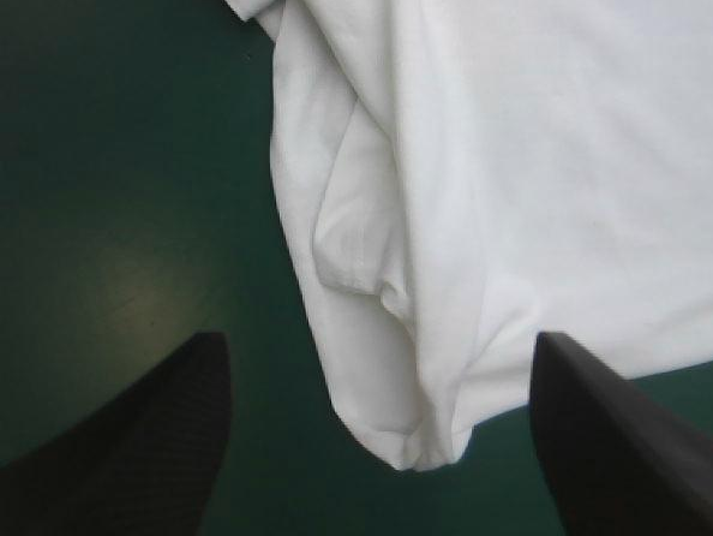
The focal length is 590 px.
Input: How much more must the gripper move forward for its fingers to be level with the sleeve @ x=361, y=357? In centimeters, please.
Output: 13cm
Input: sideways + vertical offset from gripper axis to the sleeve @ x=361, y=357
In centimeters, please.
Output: left by 1cm, down by 8cm
